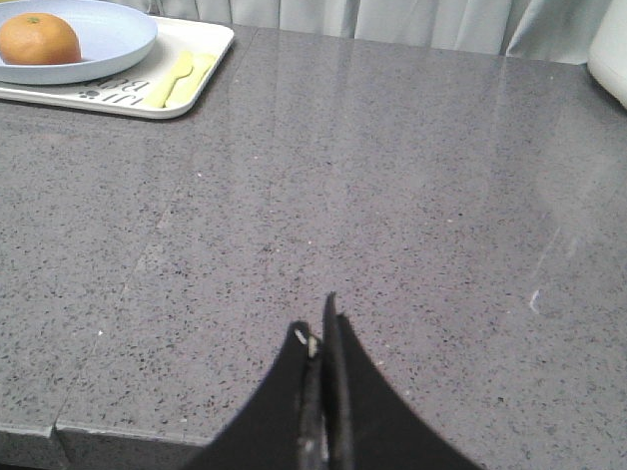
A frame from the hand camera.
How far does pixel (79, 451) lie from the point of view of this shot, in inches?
10.0 in
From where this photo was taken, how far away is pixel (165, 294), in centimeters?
31.4 cm
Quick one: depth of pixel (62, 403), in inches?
10.0 in
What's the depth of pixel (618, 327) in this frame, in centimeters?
33.2 cm
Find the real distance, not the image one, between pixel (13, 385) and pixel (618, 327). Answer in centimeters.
36.6 cm
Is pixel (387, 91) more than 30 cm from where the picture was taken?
yes
